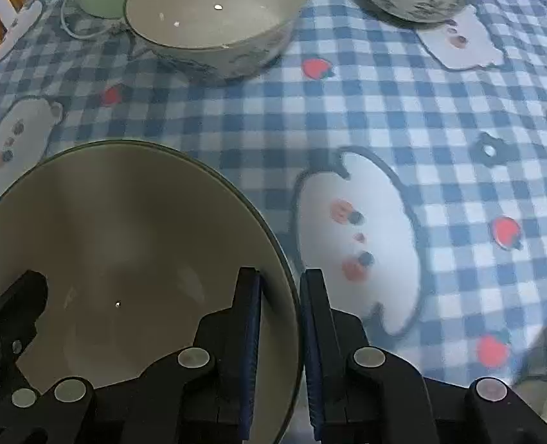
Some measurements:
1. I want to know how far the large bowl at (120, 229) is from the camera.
14.9 cm.
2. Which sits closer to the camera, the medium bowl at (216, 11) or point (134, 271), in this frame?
Point (134, 271).
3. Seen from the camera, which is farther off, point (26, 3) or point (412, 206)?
Point (26, 3).
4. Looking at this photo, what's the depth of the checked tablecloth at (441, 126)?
26.1 cm.
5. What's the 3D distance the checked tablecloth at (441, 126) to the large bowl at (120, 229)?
22.5 cm.
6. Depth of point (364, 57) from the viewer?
28.6 cm.
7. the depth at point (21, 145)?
26.8 cm.
